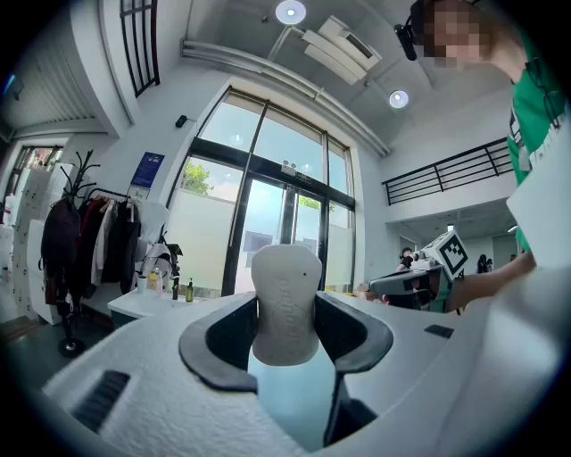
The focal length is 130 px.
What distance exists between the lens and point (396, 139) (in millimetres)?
3208

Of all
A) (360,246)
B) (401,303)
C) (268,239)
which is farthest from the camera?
(360,246)

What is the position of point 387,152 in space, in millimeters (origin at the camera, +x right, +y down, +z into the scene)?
(3458, -2507, 3569)

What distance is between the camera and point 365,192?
299.1 centimetres

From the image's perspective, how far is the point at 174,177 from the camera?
1.414 m

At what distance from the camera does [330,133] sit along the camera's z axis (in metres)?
3.233

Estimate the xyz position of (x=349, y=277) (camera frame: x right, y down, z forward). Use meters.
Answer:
(1.412, 1.124, 2.707)

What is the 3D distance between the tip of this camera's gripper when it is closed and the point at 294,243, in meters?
2.073

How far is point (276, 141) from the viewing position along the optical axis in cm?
241.6

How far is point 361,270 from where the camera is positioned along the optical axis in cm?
256.1

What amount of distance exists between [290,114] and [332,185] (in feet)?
6.618

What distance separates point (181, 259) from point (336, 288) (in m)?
2.730

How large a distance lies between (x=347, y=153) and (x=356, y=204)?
174.5 cm

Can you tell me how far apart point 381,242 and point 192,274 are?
396.2cm

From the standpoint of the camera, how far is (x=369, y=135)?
320.1 centimetres

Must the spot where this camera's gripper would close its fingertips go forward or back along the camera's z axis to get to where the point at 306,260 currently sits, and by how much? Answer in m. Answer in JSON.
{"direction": "back", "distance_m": 0.018}

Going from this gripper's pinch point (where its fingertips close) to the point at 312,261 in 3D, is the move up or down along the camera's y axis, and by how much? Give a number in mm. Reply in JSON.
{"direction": "up", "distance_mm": 28}

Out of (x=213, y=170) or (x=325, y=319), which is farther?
(x=213, y=170)

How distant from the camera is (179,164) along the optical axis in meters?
1.462

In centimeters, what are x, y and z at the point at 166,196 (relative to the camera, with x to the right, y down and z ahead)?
(-146.6, -36.5, 133.0)

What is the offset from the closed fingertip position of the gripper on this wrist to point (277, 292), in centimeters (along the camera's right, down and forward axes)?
(-1.3, -0.9, -2.4)

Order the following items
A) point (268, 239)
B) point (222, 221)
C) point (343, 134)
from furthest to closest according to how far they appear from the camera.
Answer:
point (343, 134) > point (268, 239) > point (222, 221)

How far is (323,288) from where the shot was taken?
7.377 ft

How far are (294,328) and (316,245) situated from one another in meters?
2.429

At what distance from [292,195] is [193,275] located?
1959 millimetres

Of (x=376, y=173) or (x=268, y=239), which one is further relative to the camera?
(x=376, y=173)

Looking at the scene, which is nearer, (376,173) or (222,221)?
(222,221)
